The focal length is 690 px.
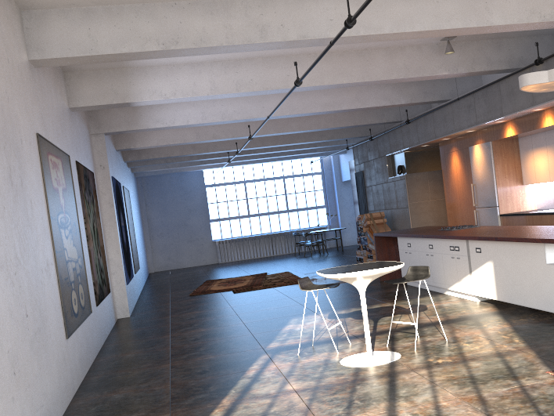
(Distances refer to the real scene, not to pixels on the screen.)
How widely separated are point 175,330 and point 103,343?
108 cm

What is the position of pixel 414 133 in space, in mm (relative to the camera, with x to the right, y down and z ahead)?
(3107, -1680, 15637)

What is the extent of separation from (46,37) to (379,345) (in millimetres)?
4794

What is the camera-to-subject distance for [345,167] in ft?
85.5

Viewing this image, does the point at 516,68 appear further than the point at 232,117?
No

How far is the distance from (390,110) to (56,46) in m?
10.9

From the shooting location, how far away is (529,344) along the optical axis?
21.8 ft

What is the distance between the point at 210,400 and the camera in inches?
243

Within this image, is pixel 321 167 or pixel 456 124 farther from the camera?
pixel 321 167

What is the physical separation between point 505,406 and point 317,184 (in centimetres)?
2250

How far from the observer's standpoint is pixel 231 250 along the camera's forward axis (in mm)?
26364

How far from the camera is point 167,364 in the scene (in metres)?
8.11

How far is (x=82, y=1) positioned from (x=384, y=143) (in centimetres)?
1155

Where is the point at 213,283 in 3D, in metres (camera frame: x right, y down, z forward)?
(-1.60, 1.92, 17.53)

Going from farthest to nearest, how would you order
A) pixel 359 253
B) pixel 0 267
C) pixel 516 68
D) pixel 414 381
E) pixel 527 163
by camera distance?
pixel 359 253 > pixel 527 163 > pixel 516 68 > pixel 414 381 > pixel 0 267

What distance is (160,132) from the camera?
636 inches

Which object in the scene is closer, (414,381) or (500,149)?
(414,381)

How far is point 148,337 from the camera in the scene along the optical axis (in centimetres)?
1040

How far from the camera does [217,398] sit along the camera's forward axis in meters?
6.23

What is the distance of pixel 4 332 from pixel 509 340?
4773 mm

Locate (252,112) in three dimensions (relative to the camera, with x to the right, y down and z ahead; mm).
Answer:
(-470, -1837, 13571)

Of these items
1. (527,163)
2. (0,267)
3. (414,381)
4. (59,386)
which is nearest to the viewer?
(0,267)

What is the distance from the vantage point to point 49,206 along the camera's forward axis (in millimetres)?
7326
